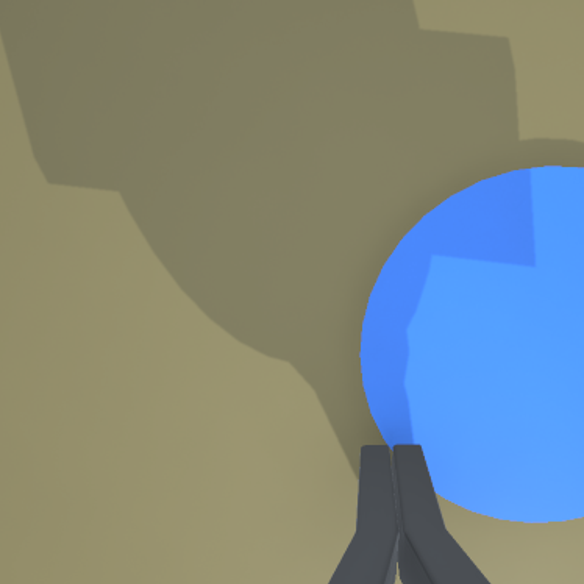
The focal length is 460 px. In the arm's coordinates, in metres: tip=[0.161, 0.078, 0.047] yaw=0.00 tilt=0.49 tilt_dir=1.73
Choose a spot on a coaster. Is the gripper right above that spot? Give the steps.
Coaster: at (547, 342)
Where the gripper would land: (389, 463)
Gap right in the picture: about 0.041 m
Gap up in the picture: about 0.035 m
Picture right, in the arm's axes = (cos(yaw), sin(yaw)) = (cos(0.00), sin(0.00)) = (1.000, 0.000)
Picture up, in the arm's axes = (-sin(yaw), cos(yaw)) = (0.000, 1.000)
Move = gap right * picture right + gap up * picture up = 0.041 * (1.000, 0.000) + 0.035 * (0.000, 1.000) = (0.041, 0.035) m
Goal = tip + move = (0.161, 0.078) + (0.041, 0.035) = (0.202, 0.113) m
Length of the move = sqrt(0.041^2 + 0.035^2) = 0.054 m
Lined up (within 0.02 m)? 0.054 >= 0.02, so no
